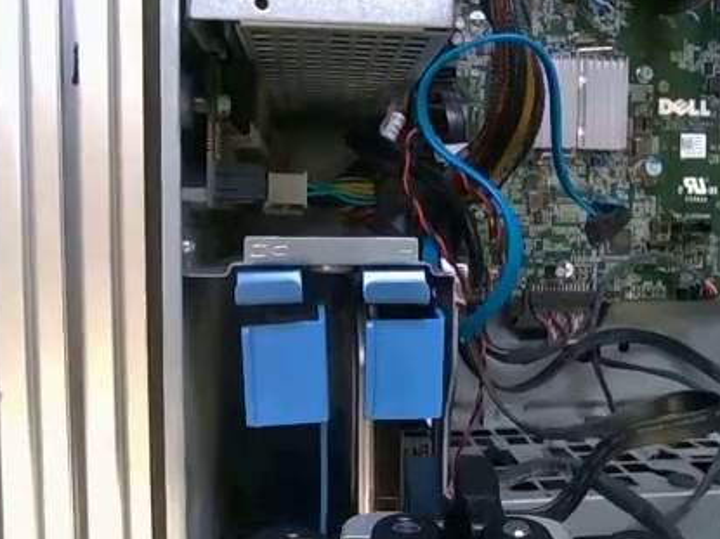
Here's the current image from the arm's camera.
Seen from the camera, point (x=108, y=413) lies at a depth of 33.3 centimetres.
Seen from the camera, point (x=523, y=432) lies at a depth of 31.8 centimetres.
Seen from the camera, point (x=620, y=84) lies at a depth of 30.5 centimetres.
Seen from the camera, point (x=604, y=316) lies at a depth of 32.9 centimetres.
